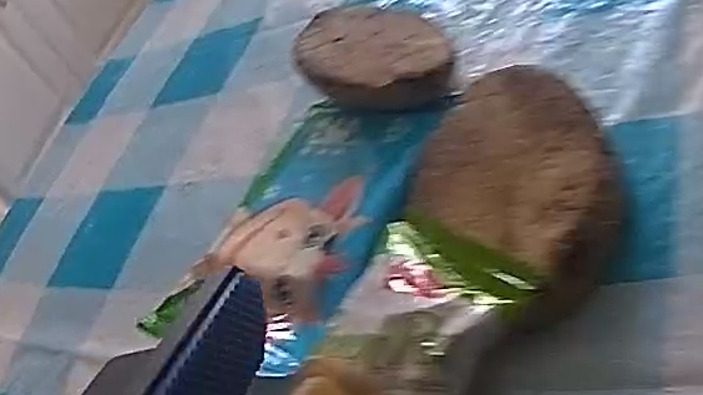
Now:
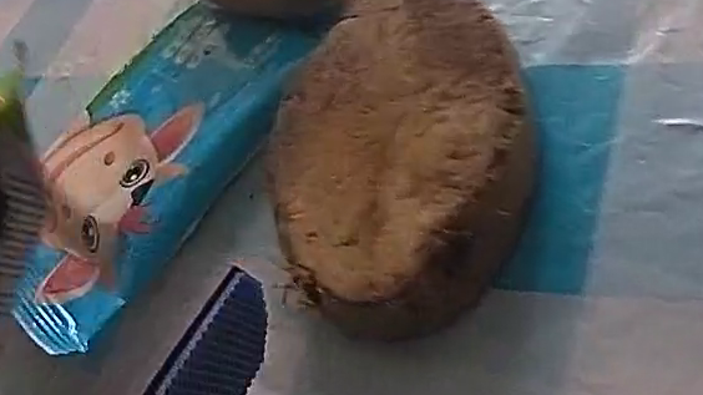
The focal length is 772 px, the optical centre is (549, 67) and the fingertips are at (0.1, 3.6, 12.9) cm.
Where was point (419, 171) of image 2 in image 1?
[539, 203]
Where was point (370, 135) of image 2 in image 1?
[496, 185]
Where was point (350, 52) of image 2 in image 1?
[467, 129]
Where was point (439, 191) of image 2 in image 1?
[558, 213]
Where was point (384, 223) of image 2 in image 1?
[517, 243]
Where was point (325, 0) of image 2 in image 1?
[435, 91]
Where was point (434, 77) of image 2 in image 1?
[541, 137]
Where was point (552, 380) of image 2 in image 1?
[659, 339]
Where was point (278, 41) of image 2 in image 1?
[406, 125]
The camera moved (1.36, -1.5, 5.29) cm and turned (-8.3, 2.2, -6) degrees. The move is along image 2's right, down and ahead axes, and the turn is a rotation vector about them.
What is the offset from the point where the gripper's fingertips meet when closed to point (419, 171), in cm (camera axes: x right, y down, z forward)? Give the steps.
In image 1: (539, 203)
Lens distortion: small
Without the rotation = (539, 203) rotated by (8.3, -2.2, 6) degrees = (502, 87)
Parallax in y = 87 − 171 = -84 px
Pixels from centre = 87 − 67 = 20 px
Depth = (focal length × move down − pixels from centre × move ahead) ÷ parallax = (772 × (-1.5) − 20 × 5.29) ÷ (-84) = (-1158 − 105.8) ÷ (-84) = -1263.8 ÷ (-84) = 15.0 cm
Right of the camera = (x − centre x) × depth ÷ focal length = (419 − 549) × 15.0 ÷ 772 = -2.5 cm
Down from the camera = (y − centre y) × depth ÷ focal length = (171 − 67) × 15.0 ÷ 772 = 2.0 cm
Offset = (right, down, depth) − fingertips = (-2.5, 2.0, 15.0) − (0.1, 3.6, 12.9) = (-2.6, -1.6, 2.1) cm
Between the fingers? no
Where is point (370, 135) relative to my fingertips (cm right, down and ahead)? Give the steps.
In image 1: (496, 185)
Lens distortion: small
Without the rotation = (496, 185) rotated by (8.3, -2.2, 6) degrees = (461, 65)
Parallax in x = 461 − 370 = 91 px
Pixels from centre = 461 − 549 = -88 px
Depth = (focal length × move right − pixels from centre × move ahead) ÷ parallax = (772 × 1.36 − (-88) × 5.29) ÷ 91 = (1049.92 − (-465.52)) ÷ 91 = 1515.44 ÷ 91 = 16.7 cm
Right of the camera = (x − centre x) × depth ÷ focal length = (370 − 549) × 16.7 ÷ 772 = -3.9 cm
Down from the camera = (y − centre y) × depth ÷ focal length = (135 − 67) × 16.7 ÷ 772 = 1.5 cm
Offset = (right, down, depth) − fingertips = (-3.9, 1.5, 16.7) − (0.1, 3.6, 12.9) = (-4.0, -2.1, 3.8) cm
Between the fingers? no
